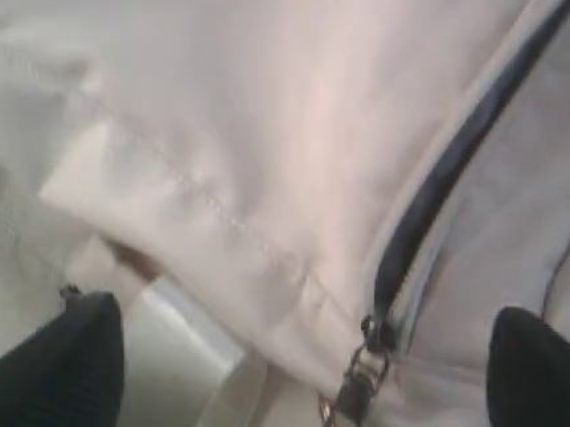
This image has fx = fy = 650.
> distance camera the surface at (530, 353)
0.102 meters
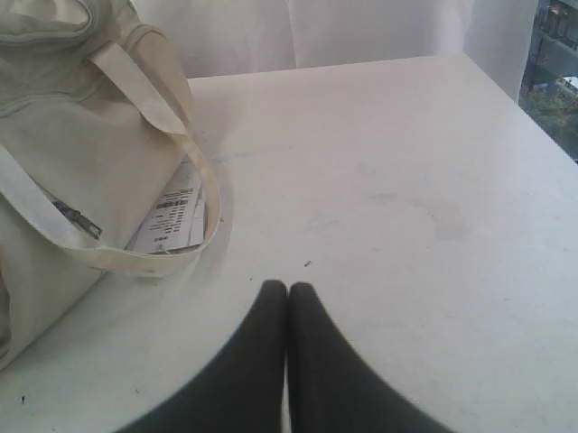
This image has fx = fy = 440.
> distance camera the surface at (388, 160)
0.454 meters
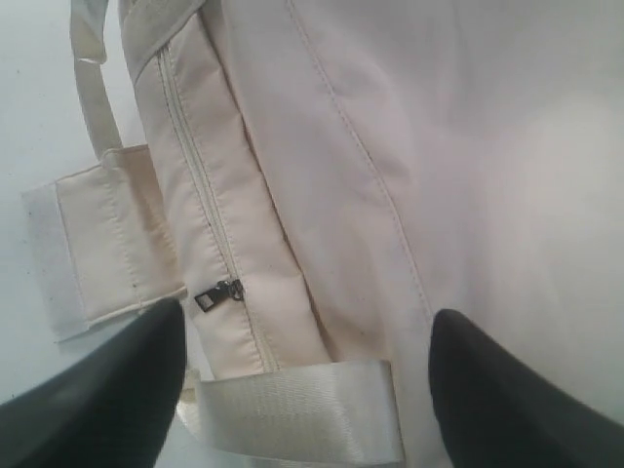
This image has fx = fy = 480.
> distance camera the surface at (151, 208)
0.335 meters
